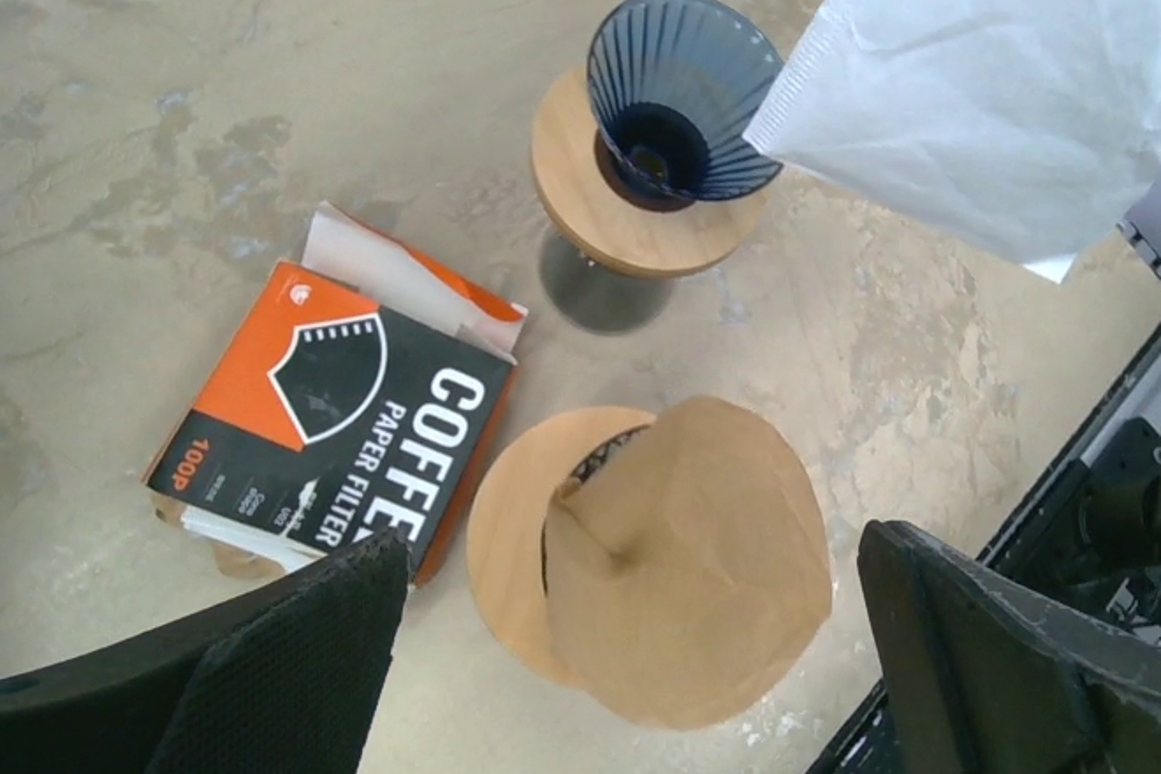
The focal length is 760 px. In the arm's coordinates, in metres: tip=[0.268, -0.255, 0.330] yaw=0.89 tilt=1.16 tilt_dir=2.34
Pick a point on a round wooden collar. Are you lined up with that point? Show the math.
Round wooden collar: pixel (646, 243)
Spot straight below the gripper: (574, 575)
Offset right in the image: about 0.037 m
Offset up in the image: about 0.161 m
Image right, in the arm's axes = (cos(yaw), sin(yaw)) = (cos(0.89), sin(0.89)) = (0.629, 0.777)
Image up, in the arm's axes = (-sin(yaw), cos(yaw)) = (-0.777, 0.629)
Move = offset right * image right + offset up * image up = 0.037 * (0.629, 0.777) + 0.161 * (-0.777, 0.629) = (-0.102, 0.130) m
Target = tip + move = (0.268, -0.255) + (-0.102, 0.130) = (0.166, -0.125) m
Length of the move = sqrt((-0.102)^2 + 0.130^2) = 0.165 m
Lined up (within 0.02 m)? 0.165 >= 0.02, so no
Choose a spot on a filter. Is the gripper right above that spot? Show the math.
Filter: pixel (683, 60)
Spot straight below the gripper: (574, 575)
Offset right in the image: about 0.044 m
Offset up in the image: about 0.241 m
Image right, in the arm's axes = (cos(yaw), sin(yaw)) = (cos(0.89), sin(0.89)) = (0.629, 0.777)
Image up, in the arm's axes = (-sin(yaw), cos(yaw)) = (-0.777, 0.629)
Move = offset right * image right + offset up * image up = 0.044 * (0.629, 0.777) + 0.241 * (-0.777, 0.629) = (-0.160, 0.186) m
Target = tip + move = (0.268, -0.255) + (-0.160, 0.186) = (0.108, -0.069) m
Length of the move = sqrt((-0.160)^2 + 0.186^2) = 0.245 m
Lined up (within 0.02 m)? 0.245 >= 0.02, so no
